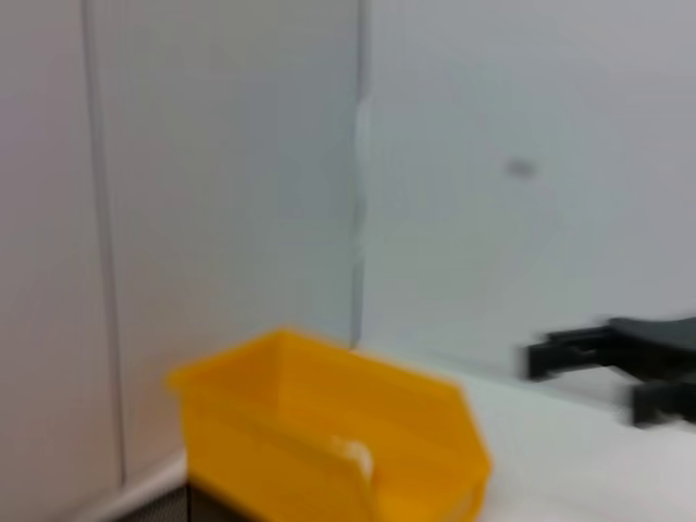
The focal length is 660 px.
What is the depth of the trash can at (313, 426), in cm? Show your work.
True span: about 22.8 cm
Edge pixels: (183, 426), (475, 426)
Apparent span = 475 - 183 = 292 px
Depth = focal length * true span / apparent span = 660 * 22.8 / 292 = 51.5 cm
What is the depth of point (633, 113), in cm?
70.6
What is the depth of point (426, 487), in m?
0.543
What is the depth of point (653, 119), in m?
0.700
